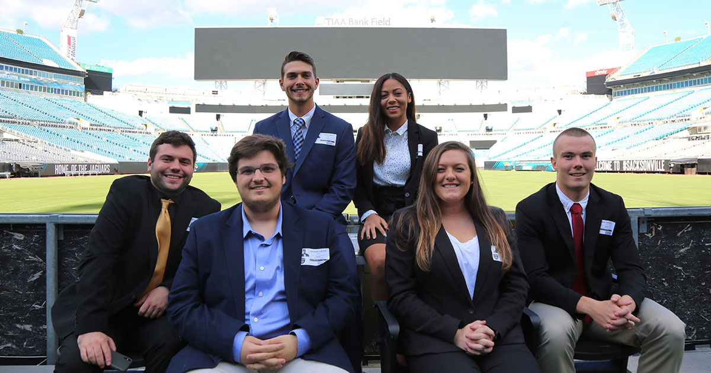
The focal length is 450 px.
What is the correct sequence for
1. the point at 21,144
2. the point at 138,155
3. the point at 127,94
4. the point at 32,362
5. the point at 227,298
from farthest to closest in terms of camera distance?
the point at 127,94
the point at 138,155
the point at 21,144
the point at 32,362
the point at 227,298

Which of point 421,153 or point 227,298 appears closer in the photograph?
point 227,298

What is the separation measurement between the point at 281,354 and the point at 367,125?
1901 millimetres

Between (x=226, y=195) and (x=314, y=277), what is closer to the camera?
(x=314, y=277)

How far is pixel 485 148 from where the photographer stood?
1903 inches

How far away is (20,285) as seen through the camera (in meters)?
3.29

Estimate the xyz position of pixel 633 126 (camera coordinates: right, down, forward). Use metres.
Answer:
(24.09, -5.16, 39.28)

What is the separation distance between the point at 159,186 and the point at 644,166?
32.1 metres

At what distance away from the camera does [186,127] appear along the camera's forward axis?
158ft

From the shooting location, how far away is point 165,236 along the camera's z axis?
260 cm

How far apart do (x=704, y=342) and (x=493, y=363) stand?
8.01ft

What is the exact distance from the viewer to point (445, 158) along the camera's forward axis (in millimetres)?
2449

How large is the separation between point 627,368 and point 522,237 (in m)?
1.29

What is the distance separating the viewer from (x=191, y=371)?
202 cm

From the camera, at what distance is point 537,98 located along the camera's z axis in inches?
2060

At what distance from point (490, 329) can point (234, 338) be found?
1.18m

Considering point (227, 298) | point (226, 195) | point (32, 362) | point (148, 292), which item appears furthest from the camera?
point (226, 195)

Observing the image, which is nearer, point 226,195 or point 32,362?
point 32,362

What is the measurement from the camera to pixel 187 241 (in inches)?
88.4

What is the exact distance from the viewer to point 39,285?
331 centimetres

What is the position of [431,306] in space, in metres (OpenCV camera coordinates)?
(0.38, 0.61, 2.31)

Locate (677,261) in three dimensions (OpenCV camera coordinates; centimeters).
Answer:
(245, 57, 345)

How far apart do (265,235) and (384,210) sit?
50.2 inches
